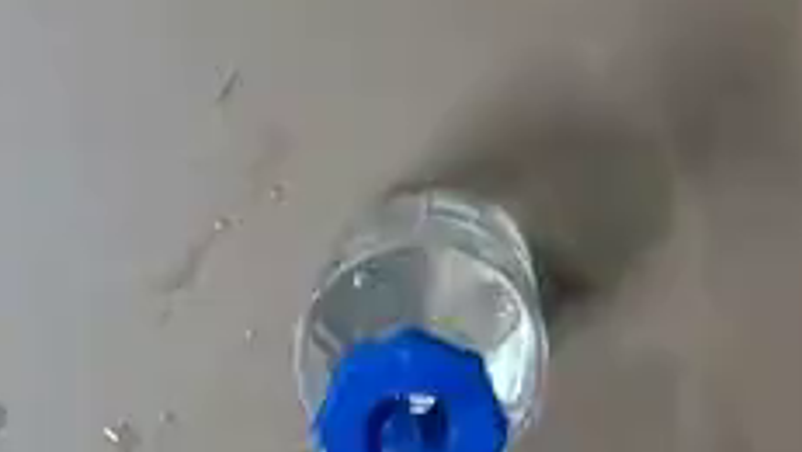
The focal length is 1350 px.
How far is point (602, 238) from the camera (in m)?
0.350
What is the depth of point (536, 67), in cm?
34.0
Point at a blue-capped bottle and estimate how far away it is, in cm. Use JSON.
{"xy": [421, 342], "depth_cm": 25.0}
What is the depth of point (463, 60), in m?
0.339
